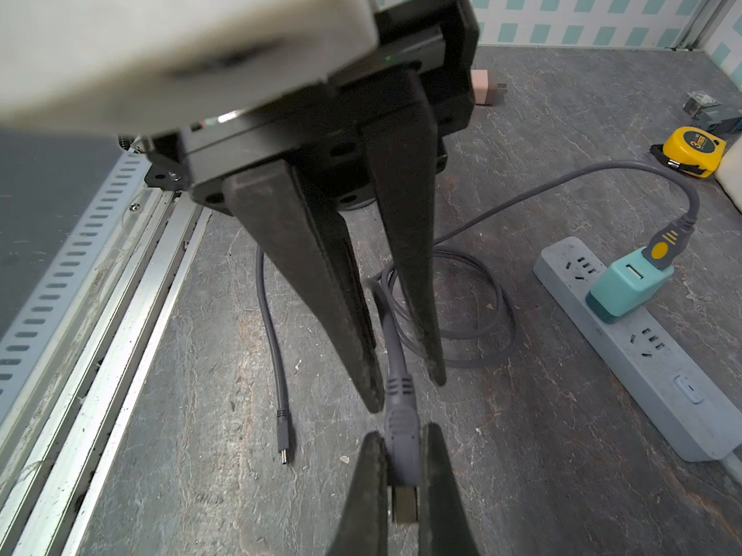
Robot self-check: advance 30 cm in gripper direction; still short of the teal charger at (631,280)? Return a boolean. False
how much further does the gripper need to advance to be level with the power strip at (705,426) ~9.7 cm
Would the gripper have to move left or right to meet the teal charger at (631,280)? Right
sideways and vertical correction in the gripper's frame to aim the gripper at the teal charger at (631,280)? 16.1 cm right, 2.3 cm down
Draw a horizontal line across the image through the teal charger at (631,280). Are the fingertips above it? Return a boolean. False
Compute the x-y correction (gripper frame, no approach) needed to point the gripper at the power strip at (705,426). 20.7 cm right, 10.2 cm down
